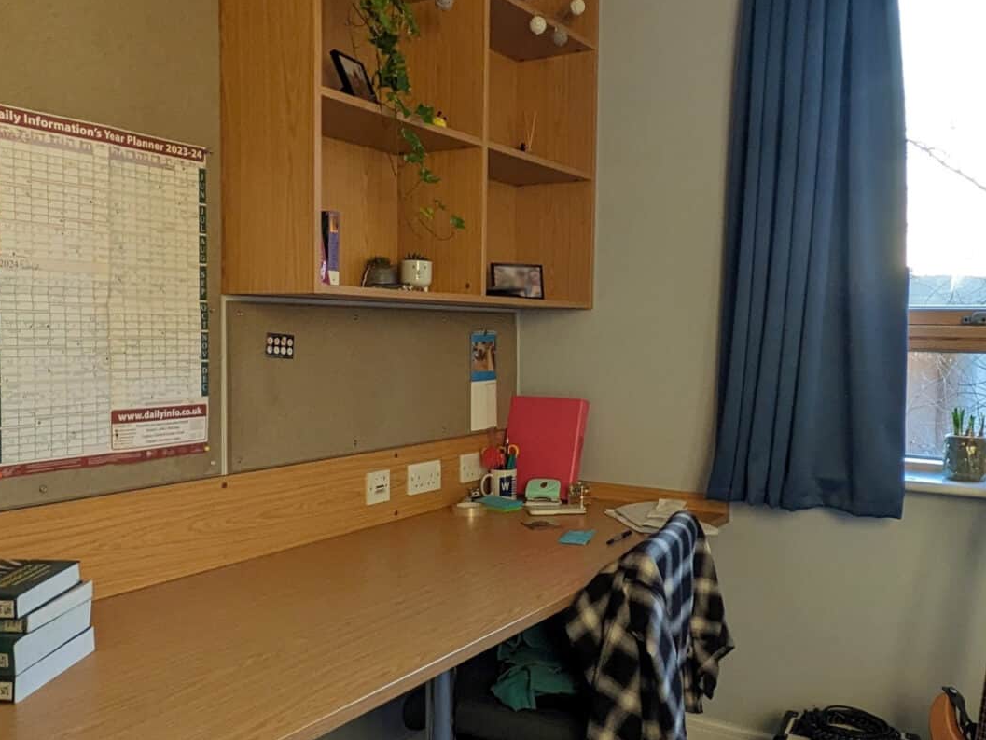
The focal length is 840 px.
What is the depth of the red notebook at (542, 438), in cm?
263.7
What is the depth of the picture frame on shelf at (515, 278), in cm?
248.4
